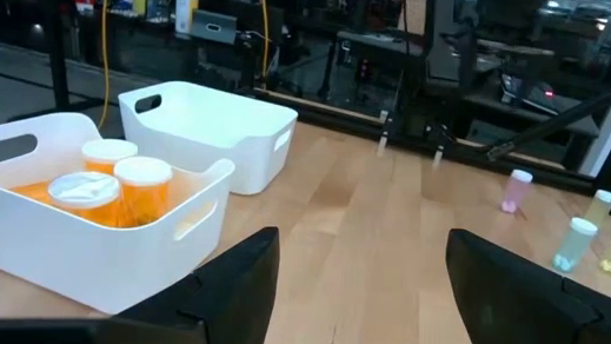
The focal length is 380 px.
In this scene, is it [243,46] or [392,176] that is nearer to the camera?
[392,176]

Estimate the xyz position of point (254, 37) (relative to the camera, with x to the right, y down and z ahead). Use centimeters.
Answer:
(-27.6, -74.3, 214.3)

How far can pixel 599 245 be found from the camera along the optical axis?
50.2cm

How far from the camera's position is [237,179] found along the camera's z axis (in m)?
0.458

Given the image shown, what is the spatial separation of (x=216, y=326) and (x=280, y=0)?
2867 mm

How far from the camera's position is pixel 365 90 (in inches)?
102.09

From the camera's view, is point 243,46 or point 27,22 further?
point 27,22

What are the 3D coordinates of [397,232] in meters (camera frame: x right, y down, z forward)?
(0.110, 0.073, 0.450)

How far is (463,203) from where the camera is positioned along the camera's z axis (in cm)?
55.2

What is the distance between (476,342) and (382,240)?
1.146 ft

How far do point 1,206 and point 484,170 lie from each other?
0.690 m

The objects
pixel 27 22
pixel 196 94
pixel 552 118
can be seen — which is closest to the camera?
pixel 196 94

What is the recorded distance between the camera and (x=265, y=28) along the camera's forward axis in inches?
82.95

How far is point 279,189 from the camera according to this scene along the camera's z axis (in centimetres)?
50.1

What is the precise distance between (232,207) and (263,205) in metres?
0.036

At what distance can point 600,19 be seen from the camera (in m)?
2.425

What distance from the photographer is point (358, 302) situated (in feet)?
1.092

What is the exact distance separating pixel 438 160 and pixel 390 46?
0.633 meters

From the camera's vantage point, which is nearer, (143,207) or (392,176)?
(143,207)

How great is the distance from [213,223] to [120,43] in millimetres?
3404

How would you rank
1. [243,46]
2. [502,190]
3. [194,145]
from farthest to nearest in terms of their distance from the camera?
1. [243,46]
2. [502,190]
3. [194,145]

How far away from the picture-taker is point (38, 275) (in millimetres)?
288

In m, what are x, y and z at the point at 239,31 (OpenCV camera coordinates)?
(-0.354, -0.763, 2.112)
